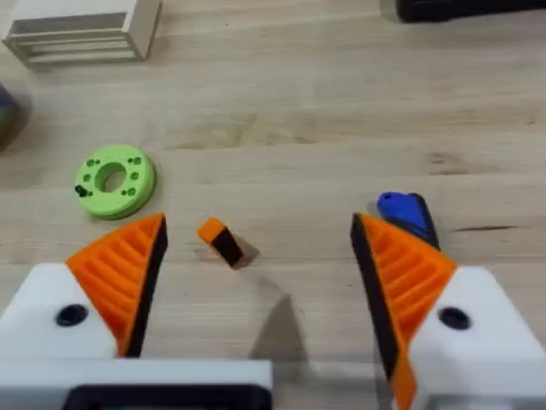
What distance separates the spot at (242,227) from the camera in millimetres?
435
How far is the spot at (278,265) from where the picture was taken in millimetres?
414
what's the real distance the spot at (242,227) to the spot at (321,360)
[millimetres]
150
